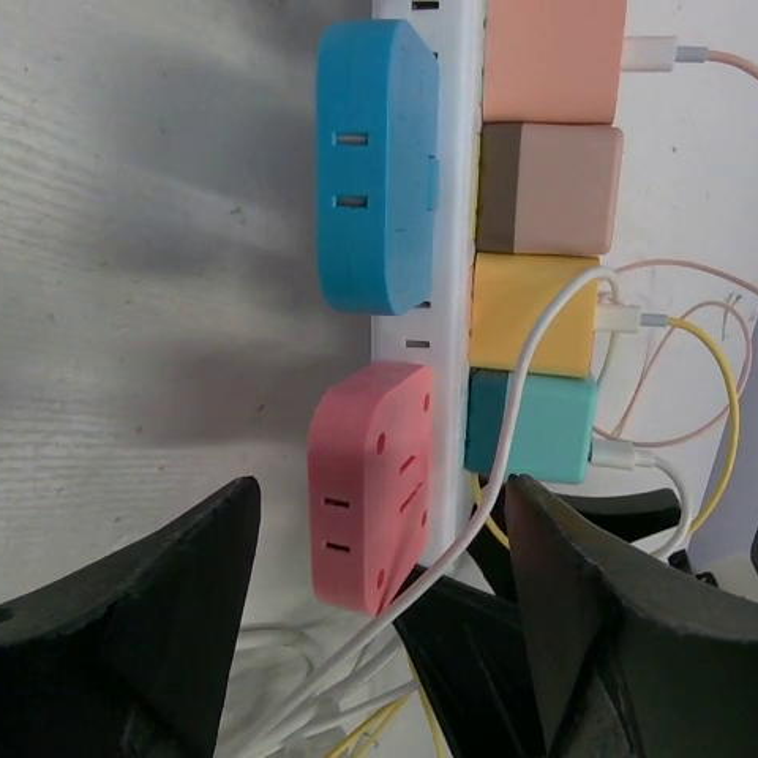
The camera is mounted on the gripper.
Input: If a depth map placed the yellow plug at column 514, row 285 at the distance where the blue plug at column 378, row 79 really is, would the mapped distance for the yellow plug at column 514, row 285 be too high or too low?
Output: too low
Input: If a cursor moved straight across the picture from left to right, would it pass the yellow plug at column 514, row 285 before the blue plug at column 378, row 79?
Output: no
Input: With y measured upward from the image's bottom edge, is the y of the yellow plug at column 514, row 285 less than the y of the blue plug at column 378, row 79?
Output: yes
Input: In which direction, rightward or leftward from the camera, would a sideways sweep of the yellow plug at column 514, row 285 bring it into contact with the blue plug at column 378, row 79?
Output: leftward
